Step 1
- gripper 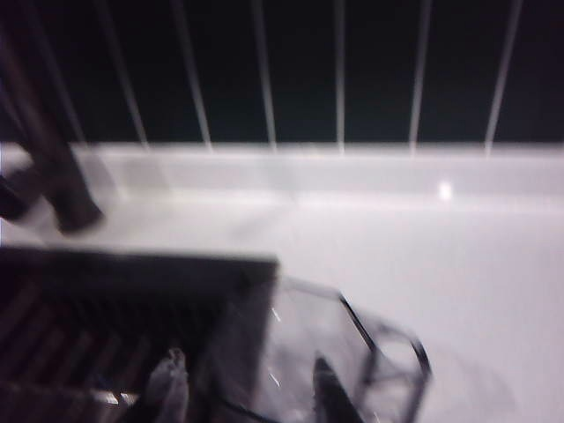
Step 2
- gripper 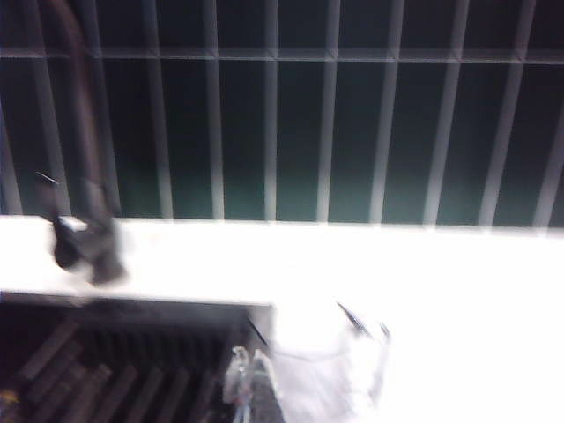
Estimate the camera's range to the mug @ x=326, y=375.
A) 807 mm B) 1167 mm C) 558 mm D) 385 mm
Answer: D)
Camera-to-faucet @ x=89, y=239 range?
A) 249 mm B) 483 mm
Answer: B)
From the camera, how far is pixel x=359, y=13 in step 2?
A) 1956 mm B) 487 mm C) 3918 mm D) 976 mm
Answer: B)
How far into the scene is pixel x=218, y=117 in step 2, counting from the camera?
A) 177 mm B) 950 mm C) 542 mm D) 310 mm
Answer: C)
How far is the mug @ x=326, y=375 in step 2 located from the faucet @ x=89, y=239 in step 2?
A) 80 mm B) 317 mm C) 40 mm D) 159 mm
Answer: B)
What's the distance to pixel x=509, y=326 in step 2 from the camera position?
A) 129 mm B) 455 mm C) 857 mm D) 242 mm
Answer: B)
